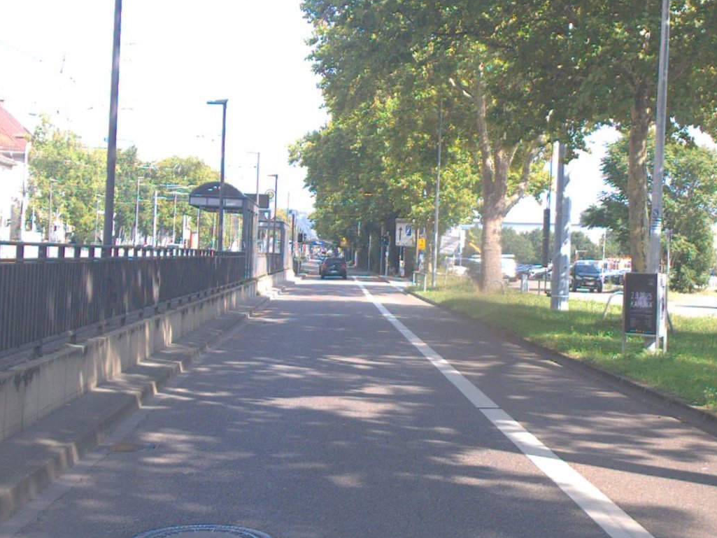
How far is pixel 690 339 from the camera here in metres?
19.5

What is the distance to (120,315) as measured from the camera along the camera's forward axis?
13.7 m

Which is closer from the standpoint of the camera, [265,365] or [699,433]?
[699,433]

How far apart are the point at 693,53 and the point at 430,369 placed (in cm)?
1110

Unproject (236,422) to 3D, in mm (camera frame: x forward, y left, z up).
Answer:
(10505, 1129, -1353)

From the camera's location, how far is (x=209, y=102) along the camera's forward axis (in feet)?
94.6

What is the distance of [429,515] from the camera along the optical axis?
680 cm

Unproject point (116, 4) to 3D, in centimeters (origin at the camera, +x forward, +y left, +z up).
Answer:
(1373, 295, 308)

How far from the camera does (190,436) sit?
9.70 meters

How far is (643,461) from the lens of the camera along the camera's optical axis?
343 inches

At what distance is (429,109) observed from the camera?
4546 cm

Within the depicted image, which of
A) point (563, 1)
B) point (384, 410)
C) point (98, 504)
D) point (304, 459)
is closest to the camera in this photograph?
point (98, 504)

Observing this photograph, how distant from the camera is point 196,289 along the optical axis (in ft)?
71.6

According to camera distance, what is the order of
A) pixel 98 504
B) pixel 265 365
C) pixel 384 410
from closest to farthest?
pixel 98 504 → pixel 384 410 → pixel 265 365

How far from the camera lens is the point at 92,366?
11.4 m

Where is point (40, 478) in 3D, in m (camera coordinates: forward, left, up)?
(7.38, 2.07, -1.30)

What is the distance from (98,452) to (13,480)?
1.91m

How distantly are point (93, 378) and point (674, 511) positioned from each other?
641cm

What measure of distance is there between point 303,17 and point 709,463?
1670 inches

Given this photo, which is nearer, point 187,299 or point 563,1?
point 187,299

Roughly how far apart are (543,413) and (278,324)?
13768mm

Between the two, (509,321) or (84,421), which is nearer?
(84,421)

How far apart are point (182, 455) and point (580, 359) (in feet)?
28.0
